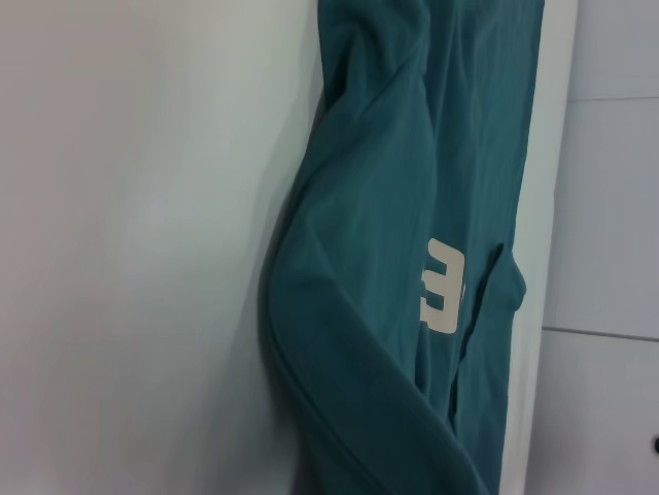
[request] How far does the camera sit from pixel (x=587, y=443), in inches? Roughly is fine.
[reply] It's roughly 34 inches from the lens.
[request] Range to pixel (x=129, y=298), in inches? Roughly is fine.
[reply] Roughly 6 inches.
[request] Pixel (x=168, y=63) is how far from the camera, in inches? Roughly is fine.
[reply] That's 6 inches.
